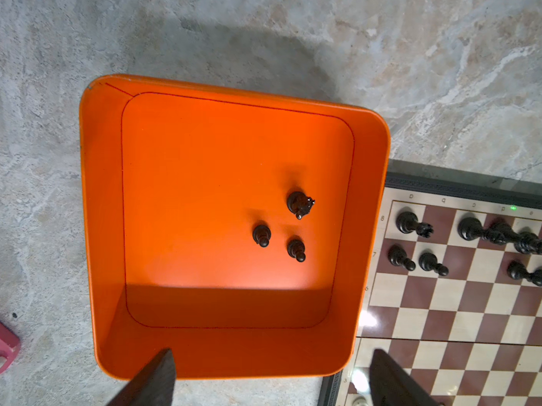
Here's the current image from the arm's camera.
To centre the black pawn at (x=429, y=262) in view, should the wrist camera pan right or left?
right
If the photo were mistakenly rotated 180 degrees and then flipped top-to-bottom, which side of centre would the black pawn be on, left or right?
left
